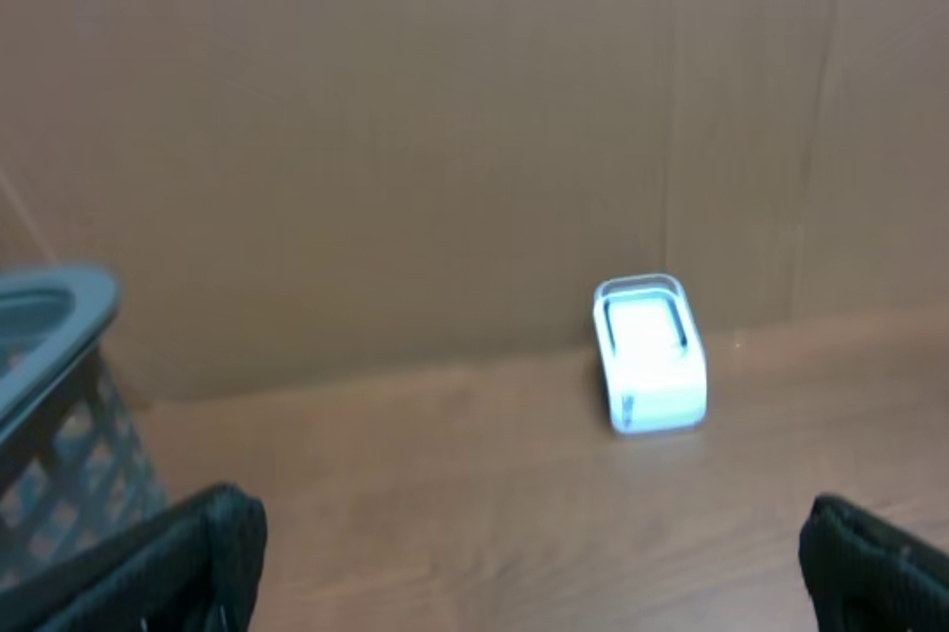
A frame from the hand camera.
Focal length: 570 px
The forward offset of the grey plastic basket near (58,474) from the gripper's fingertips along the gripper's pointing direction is 117mm.
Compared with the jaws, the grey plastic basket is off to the left.
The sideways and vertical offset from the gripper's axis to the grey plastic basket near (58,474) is 201mm to the left and 96mm down.
